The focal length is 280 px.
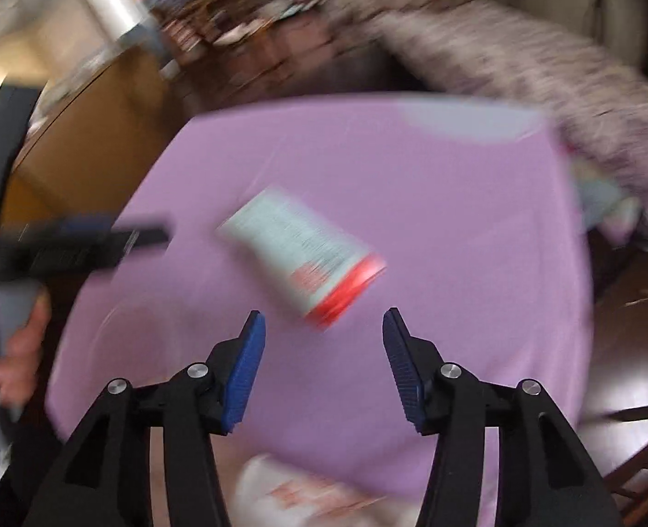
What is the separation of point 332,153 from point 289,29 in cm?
290.2

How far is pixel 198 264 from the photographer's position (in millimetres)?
210

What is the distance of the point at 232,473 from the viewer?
128 millimetres

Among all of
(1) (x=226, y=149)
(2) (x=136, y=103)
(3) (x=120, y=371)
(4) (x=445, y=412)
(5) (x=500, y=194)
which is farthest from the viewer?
(2) (x=136, y=103)

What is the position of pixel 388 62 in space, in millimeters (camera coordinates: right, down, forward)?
(340, -1042, 1179)

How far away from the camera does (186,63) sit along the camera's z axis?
3.186 ft

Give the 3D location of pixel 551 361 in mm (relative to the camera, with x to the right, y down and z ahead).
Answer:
(119, 54, 106)

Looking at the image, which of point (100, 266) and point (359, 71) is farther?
point (359, 71)

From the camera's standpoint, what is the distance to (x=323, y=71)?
131.7 centimetres

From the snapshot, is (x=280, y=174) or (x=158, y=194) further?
(x=158, y=194)

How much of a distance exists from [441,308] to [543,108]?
0.53 meters

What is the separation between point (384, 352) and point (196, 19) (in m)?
1.35

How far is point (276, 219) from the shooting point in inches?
7.60

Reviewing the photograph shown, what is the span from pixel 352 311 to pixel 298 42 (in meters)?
2.37

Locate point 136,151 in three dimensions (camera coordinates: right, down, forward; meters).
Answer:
(-0.686, -0.394, 0.803)

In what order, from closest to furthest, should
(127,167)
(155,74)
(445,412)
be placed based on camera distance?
(445,412)
(127,167)
(155,74)

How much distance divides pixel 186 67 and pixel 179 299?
136.6 cm

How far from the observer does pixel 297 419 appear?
0.448ft

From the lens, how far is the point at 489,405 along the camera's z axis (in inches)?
2.59

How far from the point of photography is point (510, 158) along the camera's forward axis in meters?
0.17

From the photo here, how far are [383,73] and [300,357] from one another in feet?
4.67

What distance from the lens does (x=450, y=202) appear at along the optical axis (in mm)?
169

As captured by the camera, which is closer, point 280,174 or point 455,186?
point 455,186
